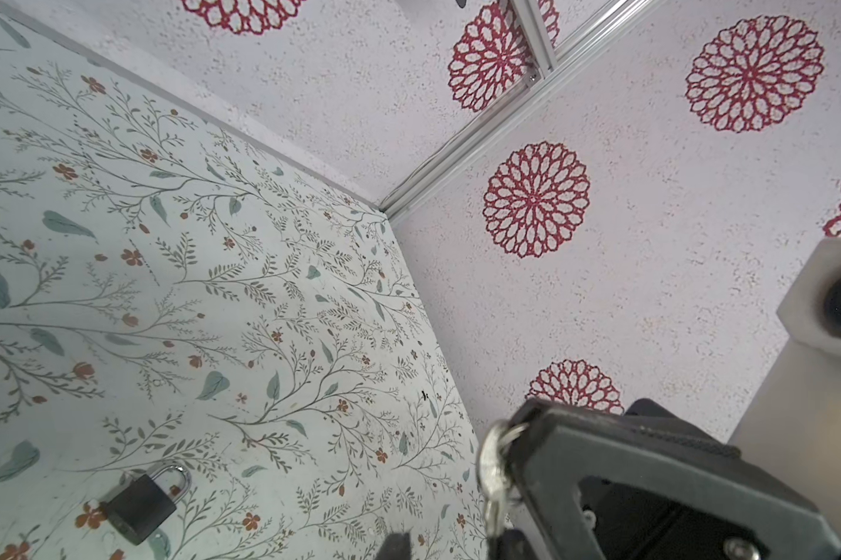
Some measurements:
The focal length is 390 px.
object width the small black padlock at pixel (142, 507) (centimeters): 3.2
